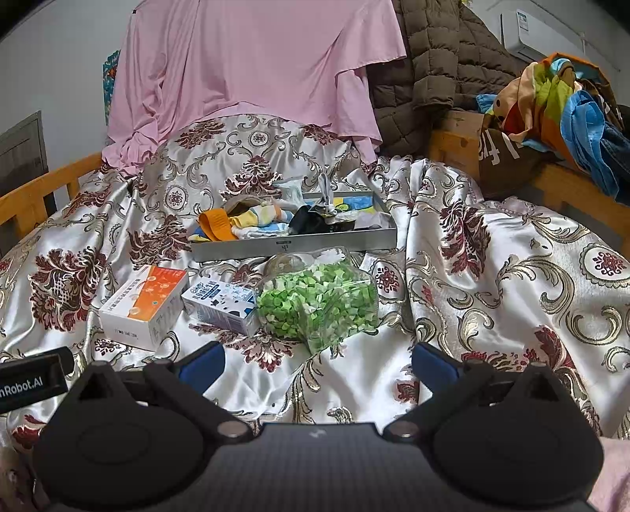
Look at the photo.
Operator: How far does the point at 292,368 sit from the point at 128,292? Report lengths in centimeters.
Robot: The distance is about 23 centimeters.
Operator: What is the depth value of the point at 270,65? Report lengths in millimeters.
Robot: It's about 965 millimeters away.
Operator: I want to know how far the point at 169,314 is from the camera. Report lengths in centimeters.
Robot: 33 centimeters or so.
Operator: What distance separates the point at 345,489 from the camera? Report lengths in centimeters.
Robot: It's 4 centimeters away.
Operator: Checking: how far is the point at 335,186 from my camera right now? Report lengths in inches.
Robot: It's roughly 28 inches from the lens.
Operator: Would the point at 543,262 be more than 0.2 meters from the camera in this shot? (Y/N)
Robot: Y.
